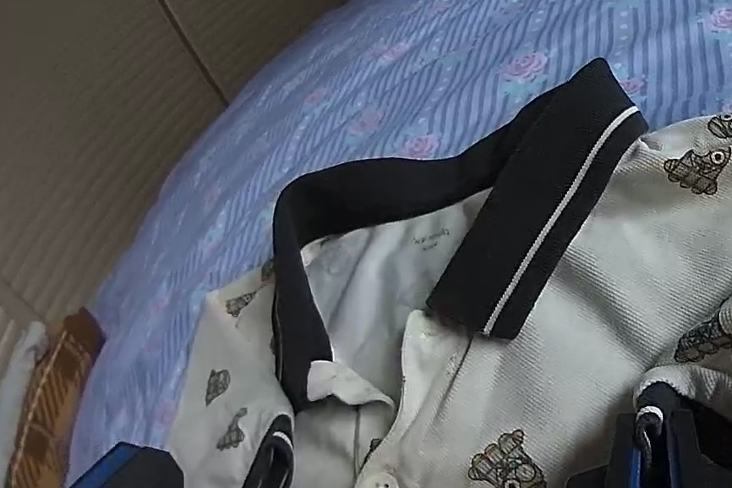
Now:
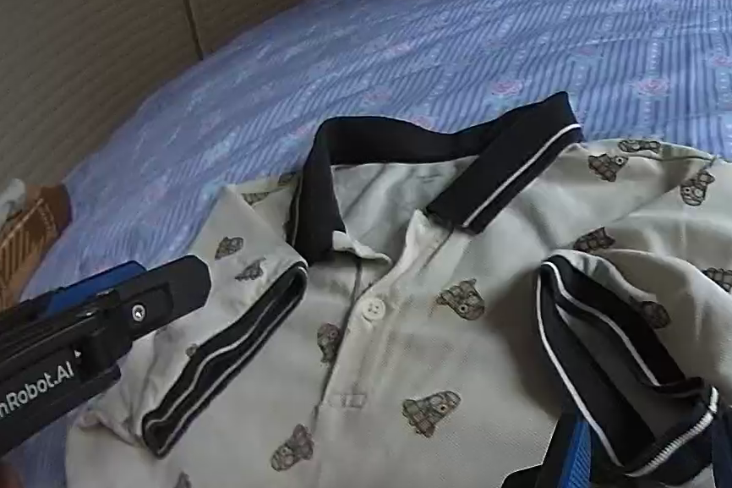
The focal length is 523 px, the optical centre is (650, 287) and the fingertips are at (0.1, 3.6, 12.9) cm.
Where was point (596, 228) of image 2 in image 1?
[706, 312]
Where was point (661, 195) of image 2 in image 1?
out of view
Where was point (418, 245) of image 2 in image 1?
[425, 372]
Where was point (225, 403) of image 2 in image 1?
out of view
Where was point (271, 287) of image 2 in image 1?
[256, 460]
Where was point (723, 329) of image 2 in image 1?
out of view
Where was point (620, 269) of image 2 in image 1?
out of view
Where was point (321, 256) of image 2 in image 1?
[305, 403]
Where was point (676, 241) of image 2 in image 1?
out of view
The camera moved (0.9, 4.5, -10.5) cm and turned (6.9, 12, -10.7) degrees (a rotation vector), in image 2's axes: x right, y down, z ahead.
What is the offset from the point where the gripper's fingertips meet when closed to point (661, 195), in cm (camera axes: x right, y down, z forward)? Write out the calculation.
Match in image 1: out of view, so can't triangulate
Estimated depth ≈ 24.9 cm
Right of the camera = (x − centre x) × depth ÷ focal length = (661 − 650) × 24.9 ÷ 523 = 0.5 cm
Down from the camera = (y − centre y) × depth ÷ focal length = (195 − 287) × 24.9 ÷ 523 = -4.4 cm
Offset = (right, down, depth) − fingertips = (0.5, -4.4, 24.9) − (0.1, 3.6, 12.9) = (0.4, -8.0, 12.0) cm
Between the fingers? no
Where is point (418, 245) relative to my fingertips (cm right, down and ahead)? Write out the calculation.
Match in image 1: (425, 372)
Lens distortion: large, but it mostly cancels out here
With the camera's turn undone = (425, 372) rotated by (-6.9, -12, 10.7) degrees = (252, 392)
Shift in x = 252 − 418 = -166 px
Pixels from centre = 252 − 650 = -398 px
Depth = (focal length × move right − pixels from centre × move ahead) ÷ shift = (523 × 0.9 − (-398) × (-10.5)) ÷ (-166) = (470.7 − 4179) ÷ (-166) = -3708.3 ÷ (-166) = 22.3 cm
Right of the camera ≈ -10.7 cm
Down from the camera ≈ -1.9 cm
Offset = (right, down, depth) − fingertips = (-10.7, -1.9, 22.3) − (0.1, 3.6, 12.9) = (-10.8, -5.5, 9.4) cm
Between the fingers? no
